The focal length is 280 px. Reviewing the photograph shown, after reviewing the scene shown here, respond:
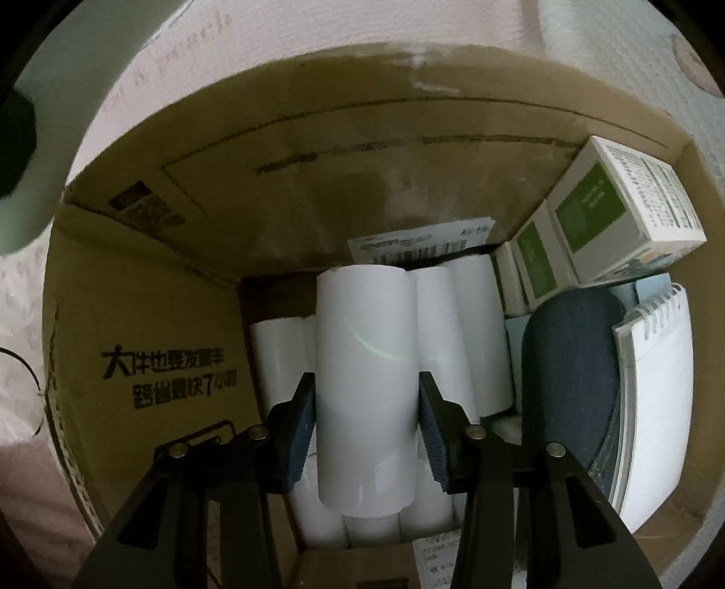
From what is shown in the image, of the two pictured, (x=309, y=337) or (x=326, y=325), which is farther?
(x=309, y=337)

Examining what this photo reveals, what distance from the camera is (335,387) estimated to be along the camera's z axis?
0.327 feet

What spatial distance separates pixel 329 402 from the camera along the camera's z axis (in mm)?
99

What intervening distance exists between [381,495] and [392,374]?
4.9 cm

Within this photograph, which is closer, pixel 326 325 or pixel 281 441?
pixel 281 441

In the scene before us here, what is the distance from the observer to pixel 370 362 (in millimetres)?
100

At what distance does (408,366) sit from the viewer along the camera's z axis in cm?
10.5

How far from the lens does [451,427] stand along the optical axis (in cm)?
8.0

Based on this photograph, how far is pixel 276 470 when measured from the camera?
0.210 feet

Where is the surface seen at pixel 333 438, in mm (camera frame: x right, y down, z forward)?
(-11, 50, 94)

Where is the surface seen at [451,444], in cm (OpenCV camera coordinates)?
(2.7, 4.2, 7.2)

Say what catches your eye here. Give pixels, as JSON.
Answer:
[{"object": "box stand green-and-white cartons", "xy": [603, 218]}, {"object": "cardboard box", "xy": [150, 326]}, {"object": "spiral notepad", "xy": [653, 398]}, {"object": "shipping label", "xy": [420, 245]}]

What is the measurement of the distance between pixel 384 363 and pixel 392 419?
0.069ft

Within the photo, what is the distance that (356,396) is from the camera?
9.5cm

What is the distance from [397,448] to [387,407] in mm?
18

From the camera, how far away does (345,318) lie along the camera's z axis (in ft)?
0.346

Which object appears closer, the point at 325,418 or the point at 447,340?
the point at 325,418

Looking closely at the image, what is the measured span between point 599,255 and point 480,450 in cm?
13.3
